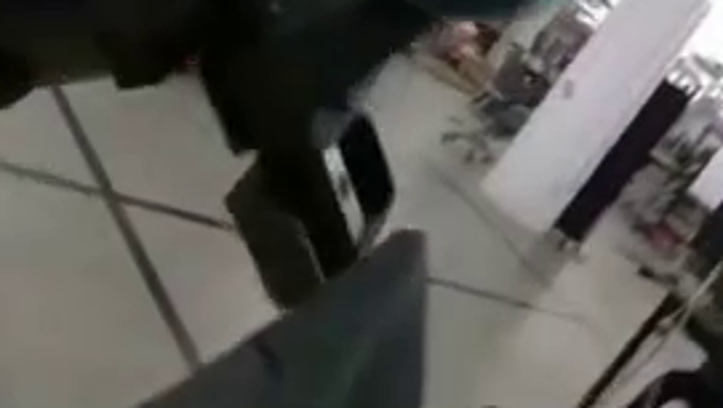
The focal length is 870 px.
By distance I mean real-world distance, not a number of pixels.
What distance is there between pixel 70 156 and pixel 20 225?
0.67 meters

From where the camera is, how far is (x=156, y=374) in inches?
108.31

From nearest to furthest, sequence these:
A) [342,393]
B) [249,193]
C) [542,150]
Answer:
[342,393]
[249,193]
[542,150]

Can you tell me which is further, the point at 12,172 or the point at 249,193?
the point at 12,172

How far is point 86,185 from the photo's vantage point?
3475mm

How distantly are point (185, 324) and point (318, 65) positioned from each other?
9.671ft

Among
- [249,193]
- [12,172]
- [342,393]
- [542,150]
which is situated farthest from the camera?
[542,150]

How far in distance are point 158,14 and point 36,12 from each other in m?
0.03

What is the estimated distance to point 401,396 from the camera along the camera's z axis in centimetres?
9.2

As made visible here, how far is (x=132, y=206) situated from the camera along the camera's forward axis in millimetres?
3529

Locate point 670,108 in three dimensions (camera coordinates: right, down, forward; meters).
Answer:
(1.978, -0.607, 5.318)

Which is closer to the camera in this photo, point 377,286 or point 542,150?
point 377,286

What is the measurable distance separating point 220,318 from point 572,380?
81.61 inches

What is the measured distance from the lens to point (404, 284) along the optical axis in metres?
0.09

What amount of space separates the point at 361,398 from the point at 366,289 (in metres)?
0.02

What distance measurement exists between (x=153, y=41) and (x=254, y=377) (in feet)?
0.43

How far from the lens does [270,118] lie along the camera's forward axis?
0.635ft

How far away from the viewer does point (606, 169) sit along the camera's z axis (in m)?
5.71

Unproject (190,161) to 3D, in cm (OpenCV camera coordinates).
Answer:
(-77.8, -20.9, 422.5)

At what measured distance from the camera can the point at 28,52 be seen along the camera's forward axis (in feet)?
0.67

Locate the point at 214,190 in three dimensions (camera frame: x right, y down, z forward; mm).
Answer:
(-649, -70, 4117)

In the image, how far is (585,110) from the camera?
5680mm
